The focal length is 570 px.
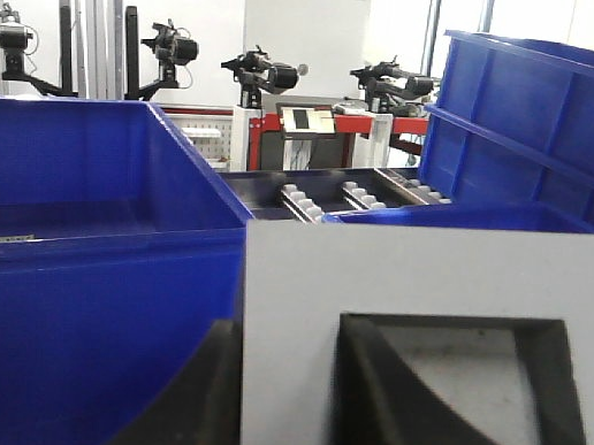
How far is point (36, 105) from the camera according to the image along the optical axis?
830 mm

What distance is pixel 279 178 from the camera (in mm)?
1129

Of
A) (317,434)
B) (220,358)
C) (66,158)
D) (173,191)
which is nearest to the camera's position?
(220,358)

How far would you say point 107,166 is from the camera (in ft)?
2.989

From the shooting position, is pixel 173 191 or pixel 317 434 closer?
pixel 317 434

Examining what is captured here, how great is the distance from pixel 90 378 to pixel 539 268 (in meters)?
0.458

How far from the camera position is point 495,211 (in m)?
0.722

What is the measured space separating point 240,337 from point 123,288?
0.377m

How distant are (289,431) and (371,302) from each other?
0.033m

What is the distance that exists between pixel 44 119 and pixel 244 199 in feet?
1.261

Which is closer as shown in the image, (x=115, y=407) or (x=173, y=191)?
(x=115, y=407)

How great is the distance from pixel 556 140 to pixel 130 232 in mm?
695

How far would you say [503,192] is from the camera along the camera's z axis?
1065mm

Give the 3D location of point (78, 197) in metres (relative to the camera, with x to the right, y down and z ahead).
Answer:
(-0.348, -0.040, 0.909)

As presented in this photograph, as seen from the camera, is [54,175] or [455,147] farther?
[455,147]

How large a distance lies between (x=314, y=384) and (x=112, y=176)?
2.815 ft

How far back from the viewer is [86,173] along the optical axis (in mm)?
901

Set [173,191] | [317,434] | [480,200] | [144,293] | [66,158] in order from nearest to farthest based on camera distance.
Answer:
[317,434], [144,293], [173,191], [66,158], [480,200]

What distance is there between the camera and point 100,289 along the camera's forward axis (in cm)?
46.9

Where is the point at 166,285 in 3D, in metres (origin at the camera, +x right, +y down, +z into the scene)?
(-0.113, 0.055, 0.496)

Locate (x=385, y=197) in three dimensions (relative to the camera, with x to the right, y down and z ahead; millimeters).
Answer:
(182, -52, 1172)

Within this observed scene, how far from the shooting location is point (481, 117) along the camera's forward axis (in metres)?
1.088

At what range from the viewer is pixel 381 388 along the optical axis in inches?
3.48
